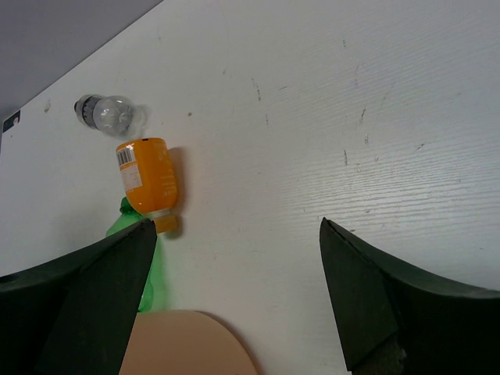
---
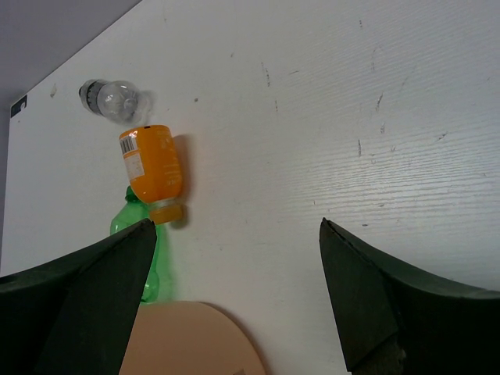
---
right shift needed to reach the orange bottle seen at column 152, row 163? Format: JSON {"value": false}
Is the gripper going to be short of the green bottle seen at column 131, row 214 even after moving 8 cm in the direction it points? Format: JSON {"value": true}
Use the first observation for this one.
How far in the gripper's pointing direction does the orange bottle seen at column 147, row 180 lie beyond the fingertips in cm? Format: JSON {"value_cm": 16.1}
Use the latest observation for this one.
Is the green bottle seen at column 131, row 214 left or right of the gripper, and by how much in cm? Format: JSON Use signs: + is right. {"right_cm": -15.5}
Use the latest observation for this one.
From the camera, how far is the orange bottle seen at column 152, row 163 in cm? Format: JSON {"value_cm": 36.0}
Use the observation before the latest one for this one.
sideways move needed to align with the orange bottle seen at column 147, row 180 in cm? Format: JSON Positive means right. {"right_cm": -11.9}
